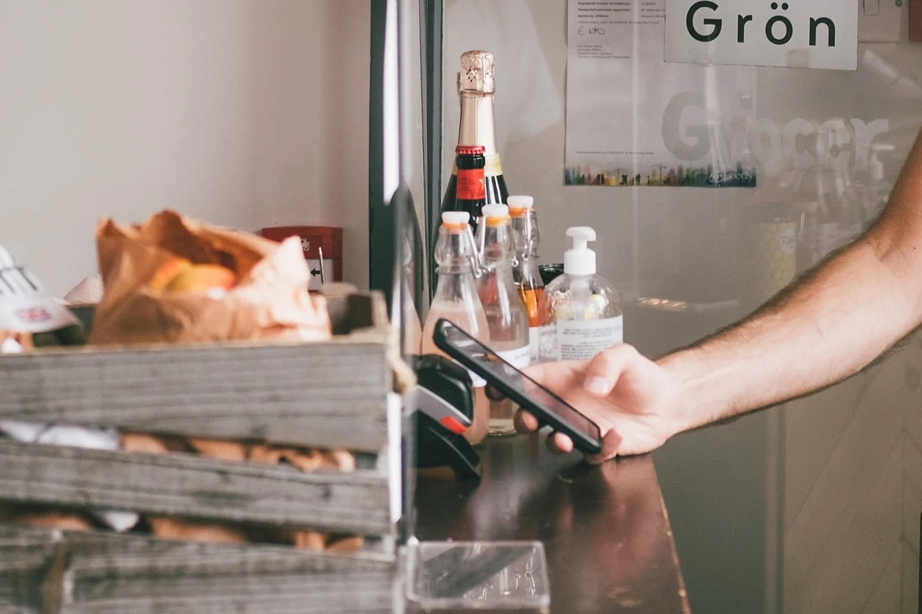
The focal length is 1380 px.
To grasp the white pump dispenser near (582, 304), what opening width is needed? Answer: approximately 7 cm
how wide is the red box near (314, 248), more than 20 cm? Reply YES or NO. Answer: NO
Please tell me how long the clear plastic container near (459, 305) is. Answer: approximately 21 cm
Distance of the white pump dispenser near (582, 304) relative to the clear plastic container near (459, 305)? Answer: approximately 12 cm
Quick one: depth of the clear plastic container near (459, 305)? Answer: approximately 125 cm
